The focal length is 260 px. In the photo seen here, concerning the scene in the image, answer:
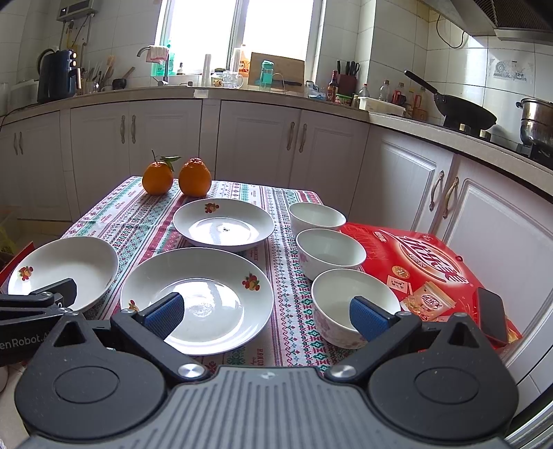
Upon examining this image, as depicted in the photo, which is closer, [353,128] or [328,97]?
[353,128]

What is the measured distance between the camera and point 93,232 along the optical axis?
408 millimetres

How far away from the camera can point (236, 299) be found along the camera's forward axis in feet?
1.057

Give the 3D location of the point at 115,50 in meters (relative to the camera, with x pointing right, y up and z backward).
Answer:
(-1.025, 1.253, -1.152)

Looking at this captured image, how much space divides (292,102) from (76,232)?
1030 millimetres

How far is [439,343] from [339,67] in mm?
1779

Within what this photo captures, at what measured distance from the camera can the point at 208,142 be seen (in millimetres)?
1157

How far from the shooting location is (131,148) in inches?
43.62

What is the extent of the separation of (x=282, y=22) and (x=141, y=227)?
1733 millimetres

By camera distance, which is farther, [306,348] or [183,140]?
[183,140]

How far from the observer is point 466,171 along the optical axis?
59.9 centimetres

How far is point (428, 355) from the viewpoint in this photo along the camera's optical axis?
2.18 inches

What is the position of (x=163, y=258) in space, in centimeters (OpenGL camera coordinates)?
(-14.4, -2.9, -33.5)

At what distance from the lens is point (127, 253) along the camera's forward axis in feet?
1.233

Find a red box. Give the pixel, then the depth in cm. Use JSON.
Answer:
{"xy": [425, 262], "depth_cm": 49.8}

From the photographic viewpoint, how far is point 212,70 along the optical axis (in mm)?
1341

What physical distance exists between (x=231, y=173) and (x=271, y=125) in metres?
0.312

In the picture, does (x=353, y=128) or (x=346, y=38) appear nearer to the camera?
(x=353, y=128)
